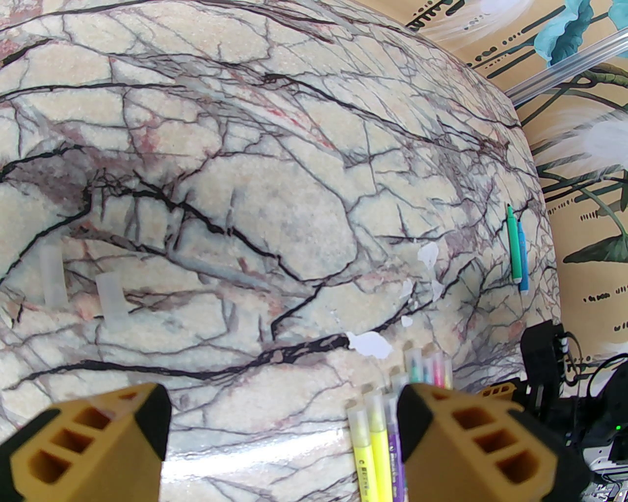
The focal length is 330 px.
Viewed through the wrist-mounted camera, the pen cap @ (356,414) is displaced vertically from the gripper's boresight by 0.138 m down.
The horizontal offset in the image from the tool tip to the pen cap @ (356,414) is 0.063 m right.
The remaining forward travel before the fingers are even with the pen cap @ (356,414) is 0.074 m.
